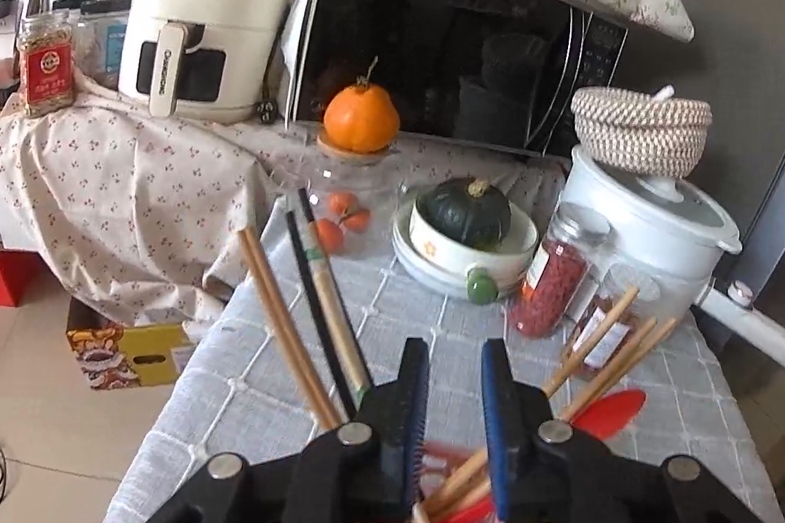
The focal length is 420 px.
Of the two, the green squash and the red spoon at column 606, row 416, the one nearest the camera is the red spoon.
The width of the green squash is ten centimetres.
